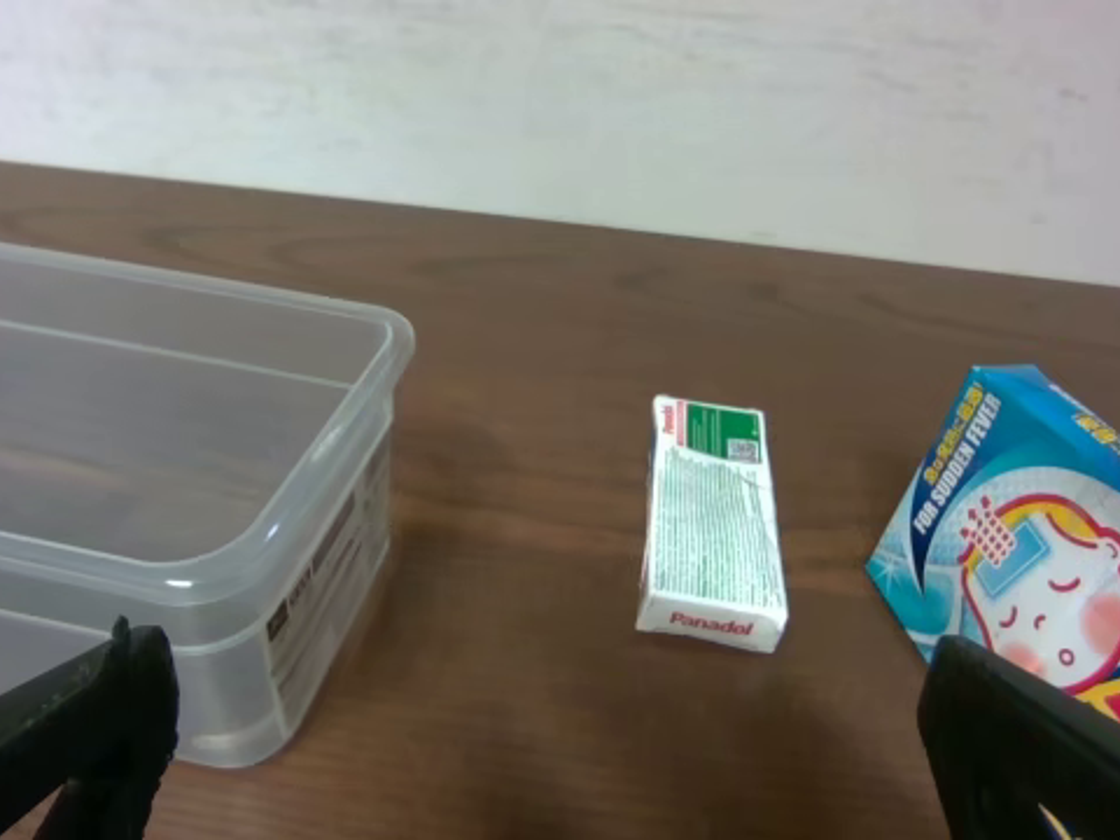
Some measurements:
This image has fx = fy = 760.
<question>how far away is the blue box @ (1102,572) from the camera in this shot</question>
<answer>~210 mm.</answer>
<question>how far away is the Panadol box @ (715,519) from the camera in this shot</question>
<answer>~295 mm.</answer>
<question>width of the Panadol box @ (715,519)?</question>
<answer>~50 mm.</answer>
